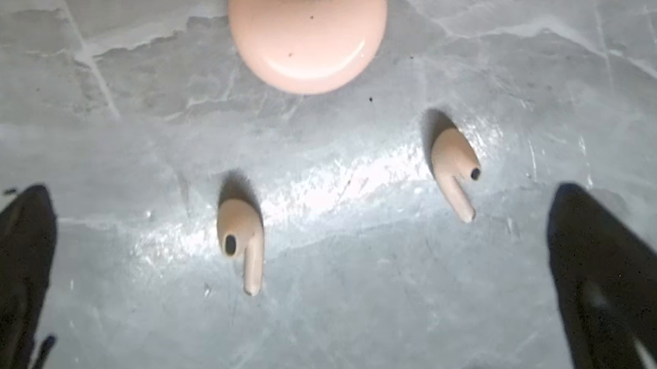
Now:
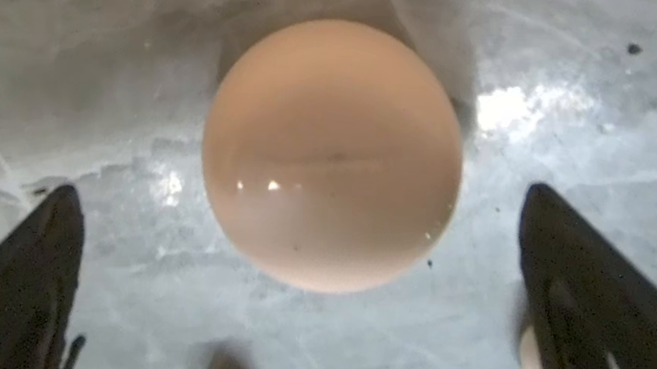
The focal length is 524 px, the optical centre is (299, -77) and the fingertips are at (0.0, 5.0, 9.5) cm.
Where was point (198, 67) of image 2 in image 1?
out of view
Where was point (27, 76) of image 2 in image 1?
out of view
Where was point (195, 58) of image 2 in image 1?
out of view
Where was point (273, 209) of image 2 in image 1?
[275, 34]
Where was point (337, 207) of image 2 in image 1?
[315, 25]
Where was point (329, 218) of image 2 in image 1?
[310, 33]
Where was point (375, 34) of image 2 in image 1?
out of view
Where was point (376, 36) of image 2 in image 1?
out of view
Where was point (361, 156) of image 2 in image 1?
out of view
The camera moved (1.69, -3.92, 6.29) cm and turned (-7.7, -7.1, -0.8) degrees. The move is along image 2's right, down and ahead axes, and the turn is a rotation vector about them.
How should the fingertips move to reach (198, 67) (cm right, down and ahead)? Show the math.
In image 1: out of view, so can't triangulate
Depth ~ 11.1 cm
Right of the camera ~ -2.1 cm
Down from the camera ~ 2.9 cm
From the fingertips = (right, down, depth) - fingertips = (-2.1, 2.9, 11.1) - (0.0, 5.0, 9.5) = (-2.1, -2.1, 1.6) cm
Between the fingers? no
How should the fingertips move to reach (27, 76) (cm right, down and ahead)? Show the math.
In image 1: out of view, so can't triangulate
Depth ~ 11.3 cm
Right of the camera ~ -5.9 cm
Down from the camera ~ 3.1 cm
From the fingertips = (right, down, depth) - fingertips = (-5.9, 3.1, 11.3) - (0.0, 5.0, 9.5) = (-5.9, -1.9, 1.8) cm
Between the fingers? no
